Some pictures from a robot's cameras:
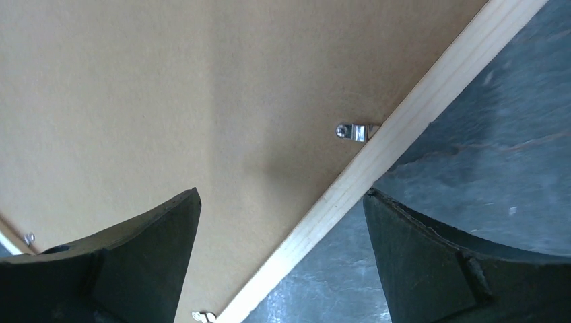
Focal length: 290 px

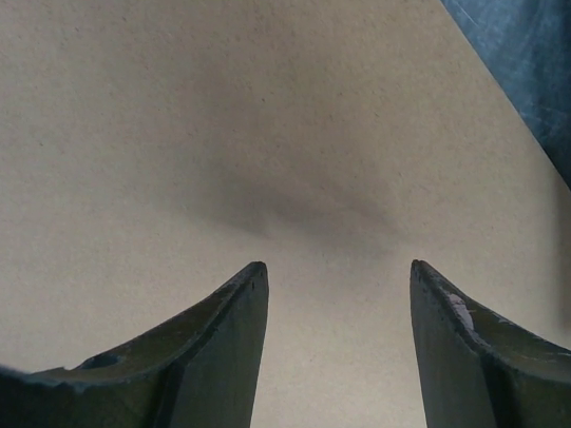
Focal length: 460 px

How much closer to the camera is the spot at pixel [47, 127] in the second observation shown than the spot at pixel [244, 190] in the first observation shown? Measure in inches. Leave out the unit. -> 1.4
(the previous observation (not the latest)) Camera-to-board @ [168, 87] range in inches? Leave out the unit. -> 7.5
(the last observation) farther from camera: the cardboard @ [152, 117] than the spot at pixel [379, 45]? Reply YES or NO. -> YES.
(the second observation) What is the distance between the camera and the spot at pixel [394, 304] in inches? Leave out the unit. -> 7.1
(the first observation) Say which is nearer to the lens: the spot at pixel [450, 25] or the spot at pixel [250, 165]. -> spot at pixel [450, 25]
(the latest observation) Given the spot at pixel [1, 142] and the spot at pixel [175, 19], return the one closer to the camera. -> spot at pixel [175, 19]
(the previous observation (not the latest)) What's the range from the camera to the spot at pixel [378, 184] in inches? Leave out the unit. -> 6.4
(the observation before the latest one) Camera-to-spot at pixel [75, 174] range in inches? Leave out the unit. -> 9.8
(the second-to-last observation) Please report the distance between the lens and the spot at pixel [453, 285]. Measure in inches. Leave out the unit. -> 2.8
